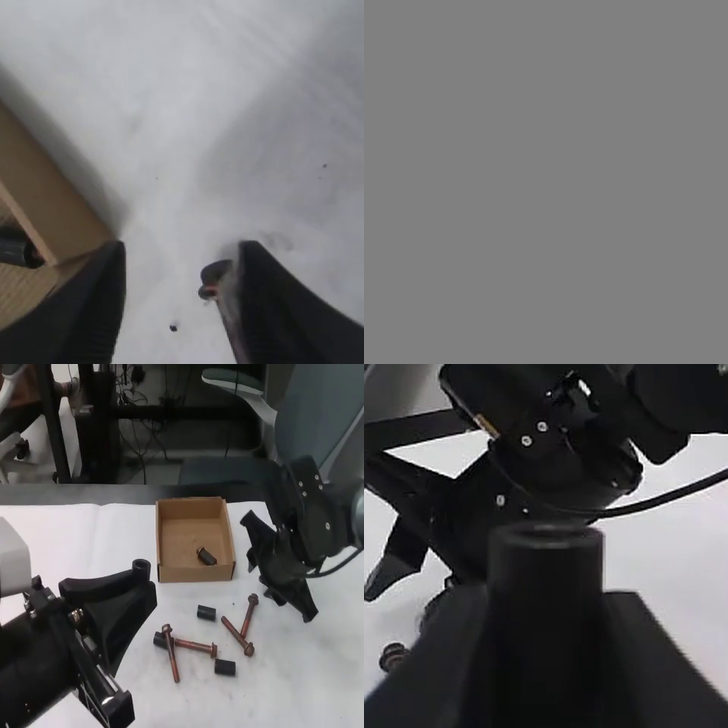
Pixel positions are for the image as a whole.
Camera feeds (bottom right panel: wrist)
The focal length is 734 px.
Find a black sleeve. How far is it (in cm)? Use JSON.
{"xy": [546, 611], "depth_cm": 9.5}
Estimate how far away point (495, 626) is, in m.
0.102
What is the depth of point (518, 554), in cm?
9.4
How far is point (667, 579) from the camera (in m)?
0.641
